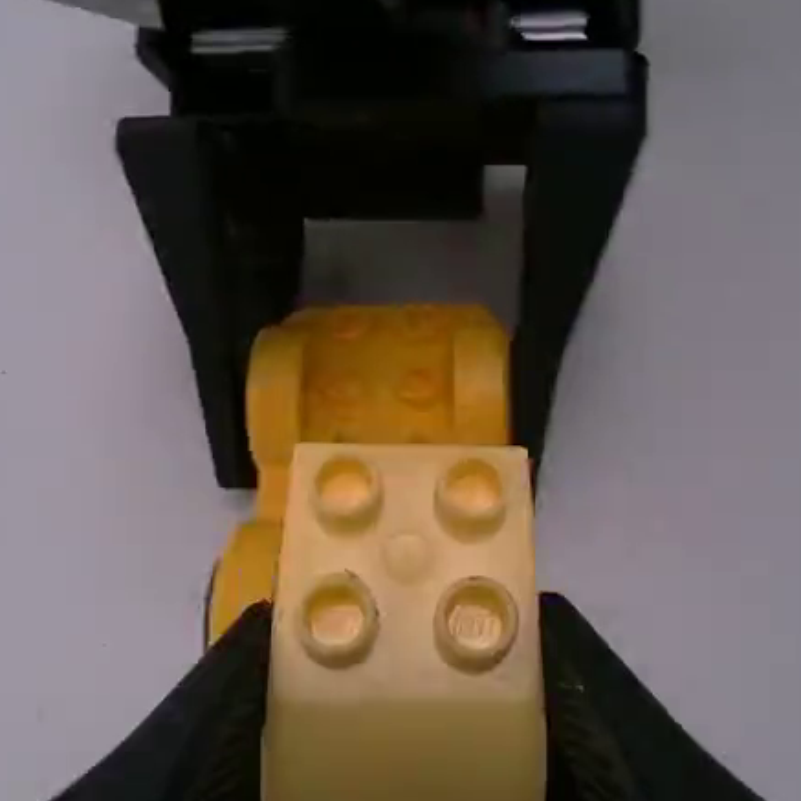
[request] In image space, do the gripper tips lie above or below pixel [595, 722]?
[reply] above
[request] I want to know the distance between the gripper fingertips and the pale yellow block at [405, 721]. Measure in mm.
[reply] 16
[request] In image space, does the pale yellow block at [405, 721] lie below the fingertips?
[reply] yes
